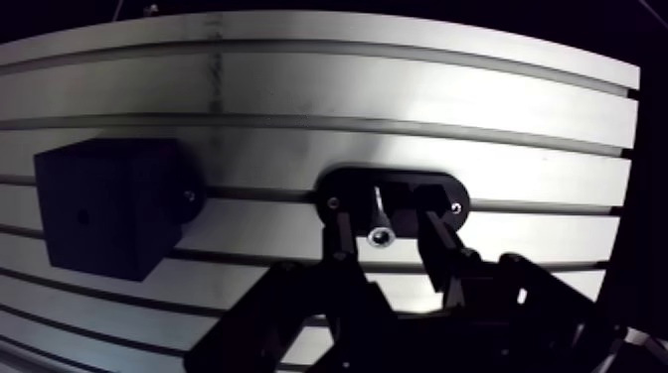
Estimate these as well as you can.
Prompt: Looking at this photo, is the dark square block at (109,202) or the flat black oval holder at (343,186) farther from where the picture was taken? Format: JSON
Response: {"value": "flat black oval holder"}

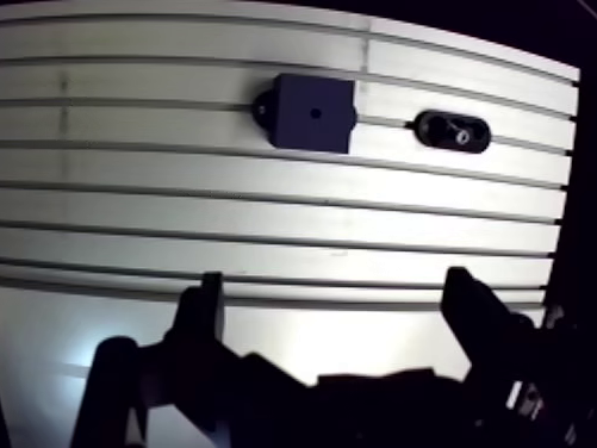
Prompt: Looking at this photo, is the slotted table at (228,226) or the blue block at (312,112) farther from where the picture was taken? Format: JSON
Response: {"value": "slotted table"}

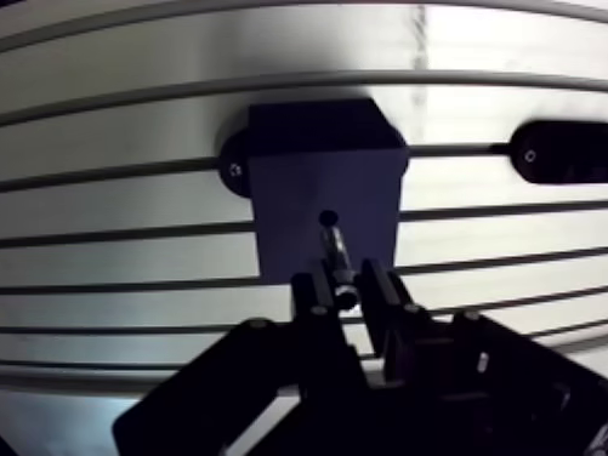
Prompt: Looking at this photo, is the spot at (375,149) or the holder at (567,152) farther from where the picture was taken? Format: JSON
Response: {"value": "holder at (567,152)"}

